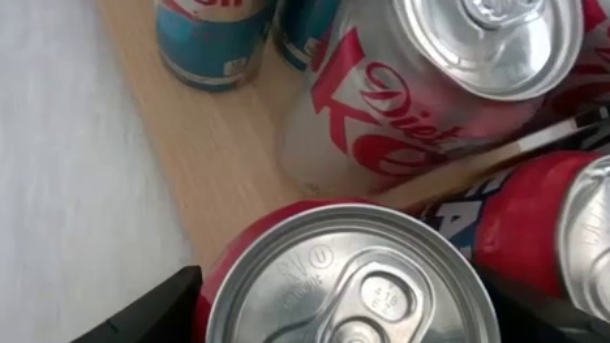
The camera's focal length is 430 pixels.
When a scanner sweeps this picture from top to bottom, does it reach the red Fanta can at [348, 338] later than the Diet Coke can at [437, 65]? Yes.
With image rows numbered from the top starting at zero, is the row number of the Diet Coke can at [437, 65] smaller than that of the red Fanta can at [348, 338]? Yes.
Which side edge, left or right, would the Diet Coke can at [437, 65] leave the frame through if it took the longest horizontal path out? Left.
